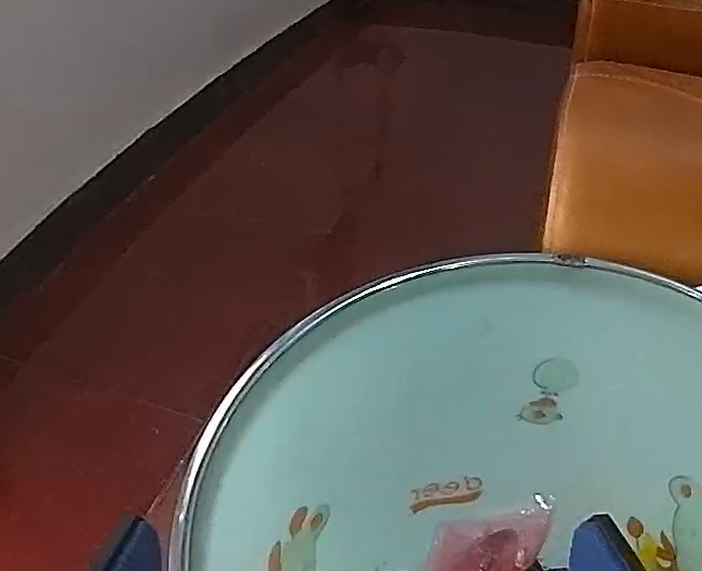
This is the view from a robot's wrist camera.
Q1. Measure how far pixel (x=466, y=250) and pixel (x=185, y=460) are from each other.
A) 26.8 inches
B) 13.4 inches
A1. A)

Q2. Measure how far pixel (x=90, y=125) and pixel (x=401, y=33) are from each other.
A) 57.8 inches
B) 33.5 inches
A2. A)

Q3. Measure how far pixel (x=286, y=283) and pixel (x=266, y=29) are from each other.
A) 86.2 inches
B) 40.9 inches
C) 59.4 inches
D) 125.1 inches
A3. B)

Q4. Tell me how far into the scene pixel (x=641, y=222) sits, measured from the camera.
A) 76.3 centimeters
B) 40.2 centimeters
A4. A)

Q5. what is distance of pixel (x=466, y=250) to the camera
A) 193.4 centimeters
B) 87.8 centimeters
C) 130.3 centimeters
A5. C)

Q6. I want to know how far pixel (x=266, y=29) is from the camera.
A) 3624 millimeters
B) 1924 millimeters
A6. B)

